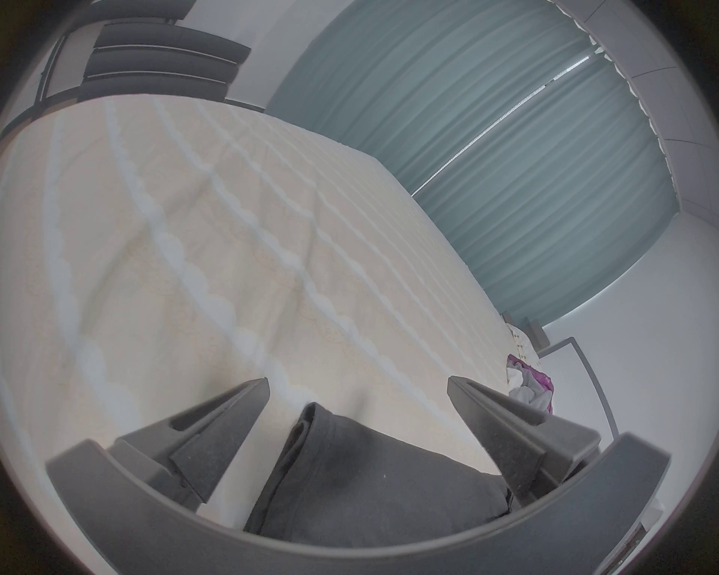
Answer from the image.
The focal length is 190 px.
Depth reading at the spot at (530, 326)?
56 inches

which is nearer, the spot at (415, 121) or the spot at (501, 251)
the spot at (415, 121)

Camera distance of the spot at (484, 170)?
43 inches

Depth estimate for the spot at (462, 130), please.
40 inches

need distance the spot at (484, 170) to the spot at (415, 121)
24 inches

